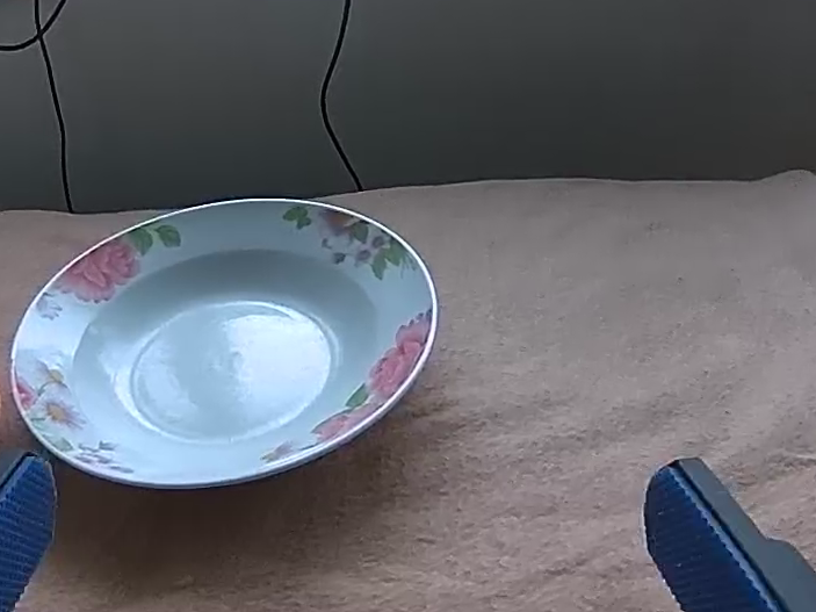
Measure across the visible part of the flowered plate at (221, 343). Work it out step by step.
Real size ≈ 17.4 cm
Edge pixels: (13, 391), (434, 295)
Apparent size = √((434 - 13)² + (391 - 295)²) = 432 px
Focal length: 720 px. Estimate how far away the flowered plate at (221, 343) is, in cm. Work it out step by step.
Distance = focal length · real size / apparent size = 720 · 17.4 / 432 = 29.0 cm
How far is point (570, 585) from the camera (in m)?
0.202
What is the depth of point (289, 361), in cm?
30.1
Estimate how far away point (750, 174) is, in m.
0.564
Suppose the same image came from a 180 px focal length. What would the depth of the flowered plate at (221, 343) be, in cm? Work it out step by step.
Distance = focal length · real size / apparent size = 180 · 17.4 / 432 = 7.2 cm
